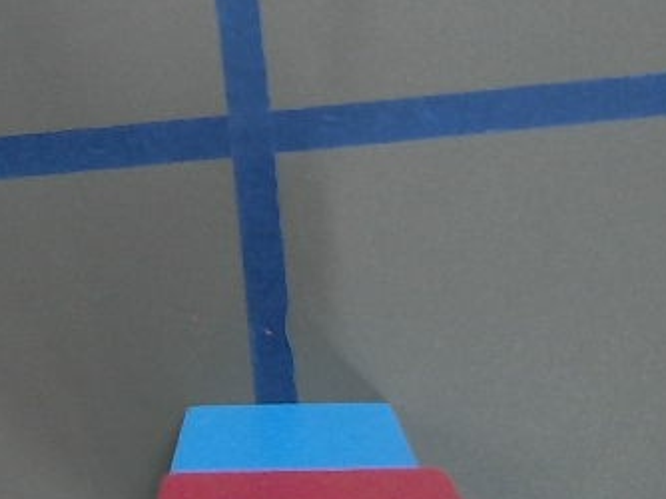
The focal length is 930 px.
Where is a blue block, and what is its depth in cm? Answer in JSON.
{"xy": [359, 440], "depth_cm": 19.5}
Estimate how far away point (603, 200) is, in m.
0.22
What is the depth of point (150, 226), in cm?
22.1
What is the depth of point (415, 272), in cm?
22.0
